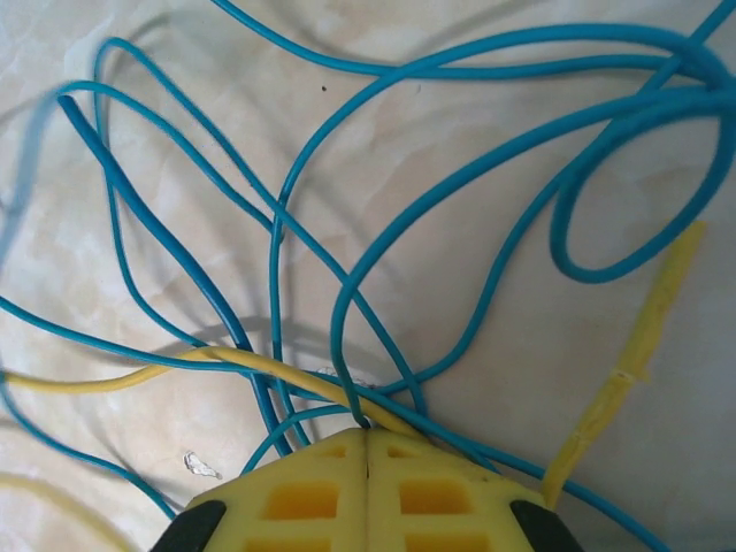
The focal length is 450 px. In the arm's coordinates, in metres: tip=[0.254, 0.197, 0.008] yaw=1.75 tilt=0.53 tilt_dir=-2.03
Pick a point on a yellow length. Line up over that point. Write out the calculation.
Yellow length: pixel (629, 370)
Going straight down, the gripper lands at: (373, 449)
Error right in the image ~ 0.045 m
Error up in the image ~ 0.023 m
Image right, in the arm's axes = (cos(yaw), sin(yaw)) = (cos(1.75), sin(1.75)) = (-0.178, 0.984)
Image up, in the arm's axes = (-sin(yaw), cos(yaw)) = (-0.984, -0.178)
Move = error right * image right + error up * image up = 0.045 * (-0.178, 0.984) + 0.023 * (-0.984, -0.178) = (-0.031, 0.040) m
Target = tip + move = (0.254, 0.197) + (-0.031, 0.040) = (0.223, 0.237) m
Length of the move = sqrt((-0.031)**2 + 0.040**2) = 0.051 m
Lined up to begin with (within 0.02 m)? 0.051 >= 0.02, so no
